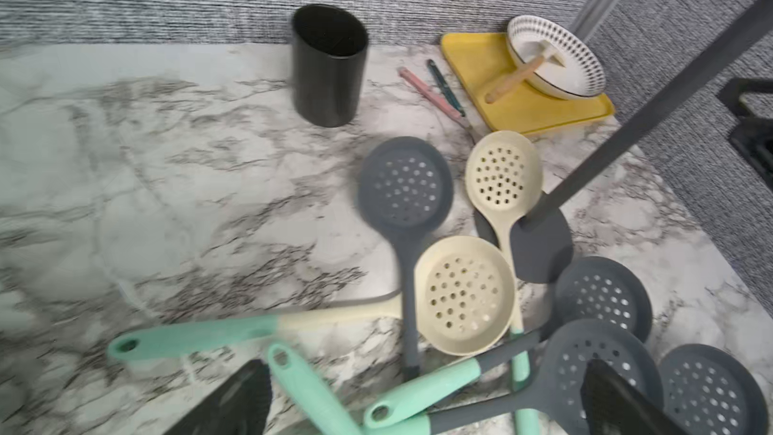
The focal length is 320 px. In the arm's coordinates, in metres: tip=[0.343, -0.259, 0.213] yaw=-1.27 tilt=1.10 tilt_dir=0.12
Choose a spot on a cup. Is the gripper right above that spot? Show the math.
Cup: at (331, 36)
Spot straight below the gripper: (343, 404)
Offset right in the picture ≈ -0.062 m
Offset up in the picture ≈ 0.327 m
Picture right, in the arm's axes = (cos(yaw), sin(yaw)) = (cos(-1.27), sin(-1.27)) = (0.296, -0.955)
Picture up, in the arm's axes = (-sin(yaw), cos(yaw)) = (0.955, 0.296)
Move = offset right × picture right + offset up × picture up = -0.062 × (0.296, -0.955) + 0.327 × (0.955, 0.296) = (0.294, 0.156) m
Goal = tip + move = (0.343, -0.259) + (0.294, 0.156) = (0.637, -0.103) m
Length of the move = √(0.294² + 0.156²) = 0.333 m
Lined up (within 0.02 m)? 0.333 ≥ 0.02, so no
